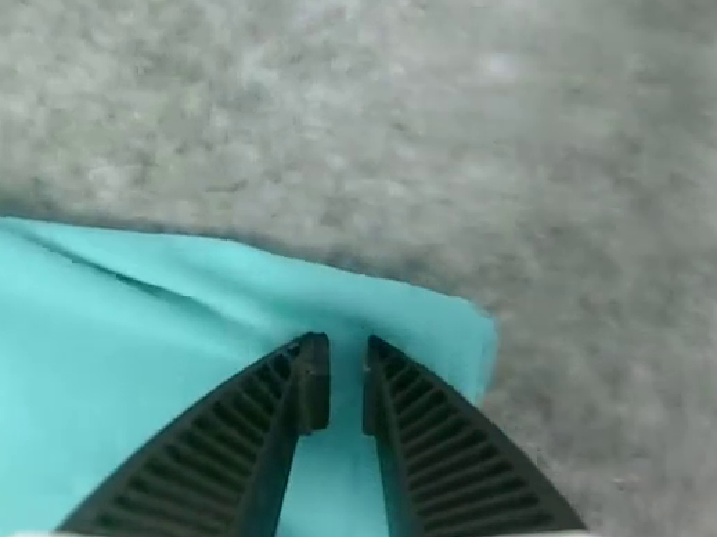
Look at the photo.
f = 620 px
Question: Please tell me the depth of the teal cloth at column 98, row 363 as seen from the camera. Report lengths in mm. Leave out the unit.
Answer: 120

Question: The teal cloth at column 98, row 363 and the spot at pixel column 80, row 170: distance (mm)? Leave out the unit.
Answer: 36

Question: Looking at this photo, what's the depth of the spot at pixel column 169, row 234 (mm)? Leave out the unit.
Answer: 119

Question: Now find how far the spot at pixel column 169, row 234 is from the spot at pixel column 317, row 461. Report lengths in mm. Leave out the unit.
Answer: 53

Question: Quick one: depth of the spot at pixel column 536, row 381 (mm)? Leave out the unit.
Answer: 133

